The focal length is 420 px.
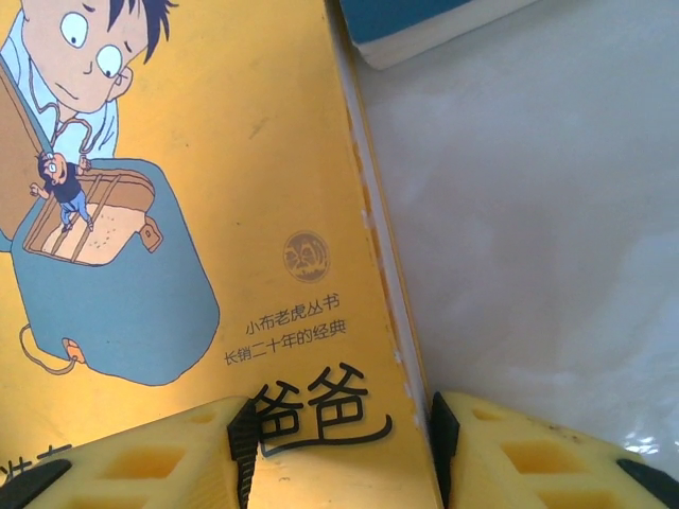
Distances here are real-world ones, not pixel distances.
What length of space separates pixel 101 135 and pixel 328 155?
5.4 cm

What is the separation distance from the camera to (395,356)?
0.076 m

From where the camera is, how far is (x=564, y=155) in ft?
0.251

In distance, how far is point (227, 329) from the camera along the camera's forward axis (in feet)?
0.288

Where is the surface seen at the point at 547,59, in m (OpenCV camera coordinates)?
(0.038, -0.036, 0.075)

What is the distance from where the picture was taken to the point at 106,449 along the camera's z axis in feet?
0.222

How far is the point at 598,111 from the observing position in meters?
0.074

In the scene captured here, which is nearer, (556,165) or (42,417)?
(556,165)

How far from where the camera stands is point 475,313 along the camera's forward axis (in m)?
0.087

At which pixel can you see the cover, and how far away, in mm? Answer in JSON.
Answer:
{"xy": [213, 159], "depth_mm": 82}

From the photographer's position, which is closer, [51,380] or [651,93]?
[651,93]

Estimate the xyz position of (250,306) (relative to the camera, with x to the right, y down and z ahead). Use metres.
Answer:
(-0.018, 0.010, 0.085)

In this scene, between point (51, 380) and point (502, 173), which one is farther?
point (51, 380)

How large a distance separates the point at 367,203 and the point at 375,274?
13mm

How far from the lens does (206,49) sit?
0.080m

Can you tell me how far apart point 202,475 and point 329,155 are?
5.6 centimetres

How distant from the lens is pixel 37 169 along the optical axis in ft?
0.326
